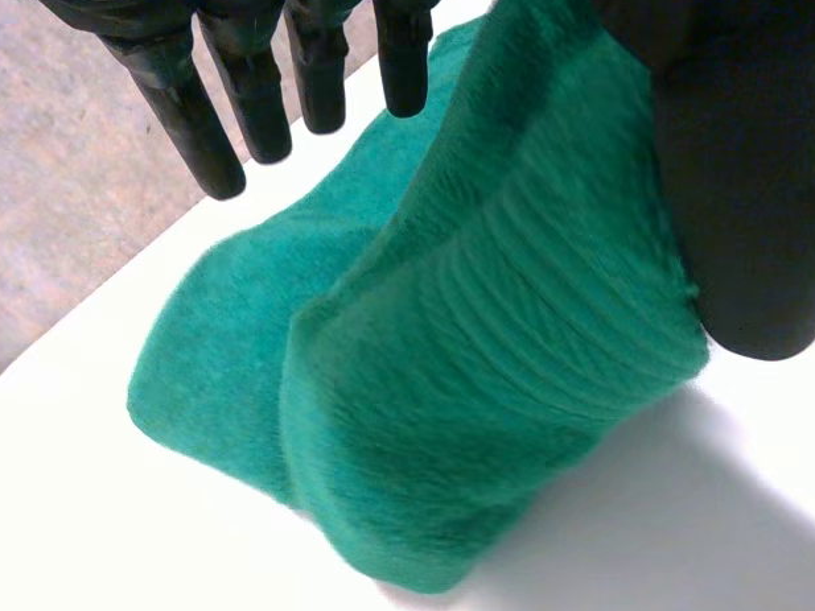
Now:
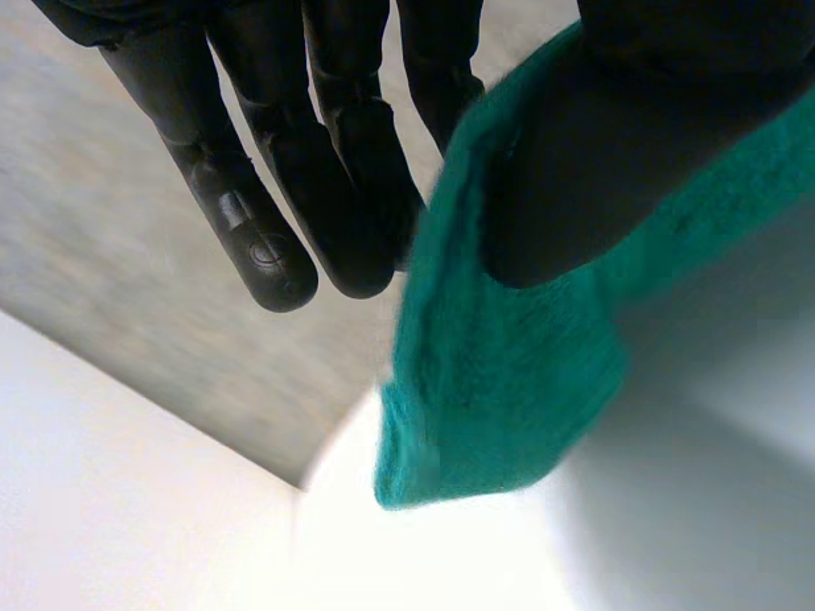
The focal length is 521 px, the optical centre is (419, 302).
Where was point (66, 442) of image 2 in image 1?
out of view
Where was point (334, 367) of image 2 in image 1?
[46, 269]
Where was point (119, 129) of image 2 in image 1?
out of view
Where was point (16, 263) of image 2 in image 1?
out of view
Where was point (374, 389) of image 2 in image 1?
[91, 298]
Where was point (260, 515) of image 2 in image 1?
out of view
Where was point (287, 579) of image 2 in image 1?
out of view
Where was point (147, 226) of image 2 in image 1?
out of view
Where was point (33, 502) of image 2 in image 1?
out of view
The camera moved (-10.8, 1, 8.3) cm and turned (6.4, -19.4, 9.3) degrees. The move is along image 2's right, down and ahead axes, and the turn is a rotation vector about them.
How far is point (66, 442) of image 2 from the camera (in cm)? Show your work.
In image 1: out of view, so can't triangulate
Depth by eye ≈ 46.1 cm
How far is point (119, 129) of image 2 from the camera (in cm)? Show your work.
In image 1: out of view, so can't triangulate
Depth by eye ≈ 53.9 cm
